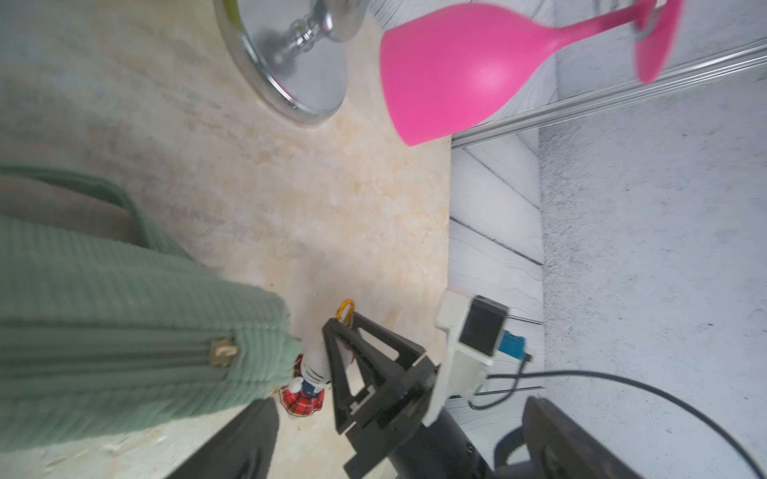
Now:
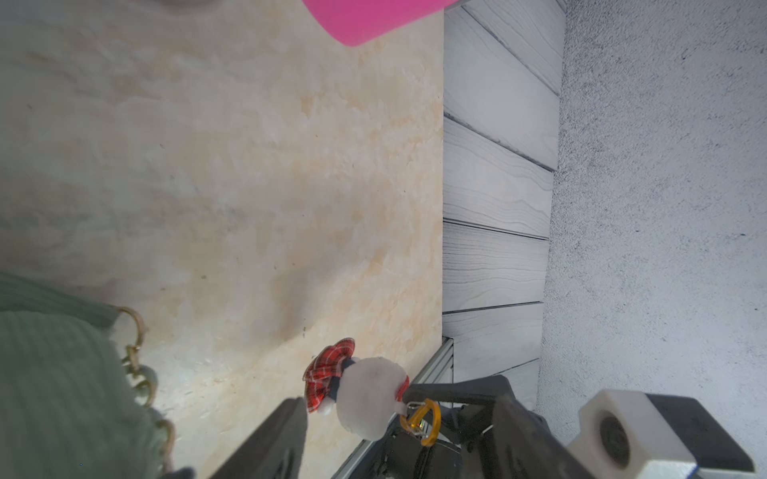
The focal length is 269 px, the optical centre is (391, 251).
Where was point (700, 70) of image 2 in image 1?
[640, 197]
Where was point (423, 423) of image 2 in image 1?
moved
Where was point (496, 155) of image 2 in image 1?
[492, 249]
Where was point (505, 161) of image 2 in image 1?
[500, 253]
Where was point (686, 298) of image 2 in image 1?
[679, 387]
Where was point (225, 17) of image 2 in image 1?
[321, 131]
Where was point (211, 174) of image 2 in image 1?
[293, 216]
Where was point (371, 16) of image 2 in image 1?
[423, 131]
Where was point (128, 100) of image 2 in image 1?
[264, 164]
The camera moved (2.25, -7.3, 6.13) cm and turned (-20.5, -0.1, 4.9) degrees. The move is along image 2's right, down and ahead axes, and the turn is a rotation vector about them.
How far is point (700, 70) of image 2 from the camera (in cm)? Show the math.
In image 1: (640, 197)
Lens distortion: small, but non-square pixels can throw off triangulation
Estimated depth: about 40.5 cm
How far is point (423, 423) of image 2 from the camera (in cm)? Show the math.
In image 1: it moved, so can't triangulate
Estimated depth: about 18.5 cm
